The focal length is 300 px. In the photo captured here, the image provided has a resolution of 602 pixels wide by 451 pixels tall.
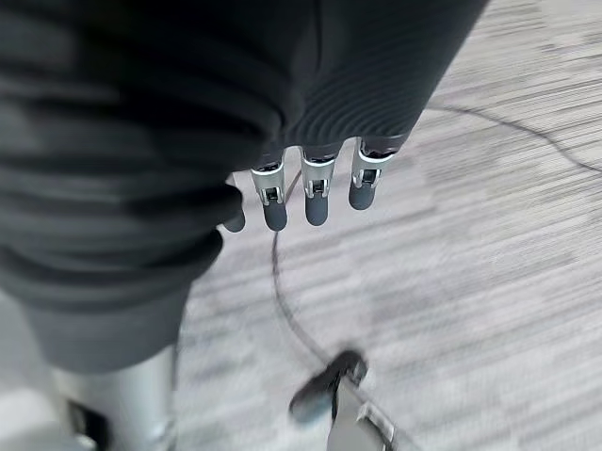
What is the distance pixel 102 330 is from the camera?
78 millimetres

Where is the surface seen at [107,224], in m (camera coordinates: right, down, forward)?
(-0.036, 0.000, 0.054)

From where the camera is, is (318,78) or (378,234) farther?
(378,234)

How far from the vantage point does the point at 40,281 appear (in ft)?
0.21

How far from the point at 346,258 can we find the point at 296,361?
227mm

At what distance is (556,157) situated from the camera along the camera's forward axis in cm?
68.6

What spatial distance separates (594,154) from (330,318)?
712 millimetres

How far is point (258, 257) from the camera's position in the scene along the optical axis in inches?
22.83

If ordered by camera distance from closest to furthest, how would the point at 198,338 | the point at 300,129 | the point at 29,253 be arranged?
the point at 29,253, the point at 300,129, the point at 198,338

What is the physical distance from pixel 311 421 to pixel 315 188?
548 mm

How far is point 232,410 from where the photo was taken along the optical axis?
1.832ft

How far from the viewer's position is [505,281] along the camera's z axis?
2.115ft

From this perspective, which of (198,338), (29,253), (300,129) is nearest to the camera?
(29,253)

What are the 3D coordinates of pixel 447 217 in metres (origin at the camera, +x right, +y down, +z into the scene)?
(0.305, -0.015, 0.639)

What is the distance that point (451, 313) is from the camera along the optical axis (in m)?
0.62

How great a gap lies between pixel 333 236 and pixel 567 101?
0.63 metres

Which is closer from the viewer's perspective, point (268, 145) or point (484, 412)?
point (268, 145)

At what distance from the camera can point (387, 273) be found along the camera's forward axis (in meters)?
0.61

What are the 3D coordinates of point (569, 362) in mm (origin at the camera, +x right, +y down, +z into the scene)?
(576, 296, 649)

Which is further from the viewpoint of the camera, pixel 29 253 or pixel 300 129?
pixel 300 129

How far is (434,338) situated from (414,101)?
25.28 inches

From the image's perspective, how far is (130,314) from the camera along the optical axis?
0.07 m

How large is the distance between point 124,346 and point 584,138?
96.5 cm
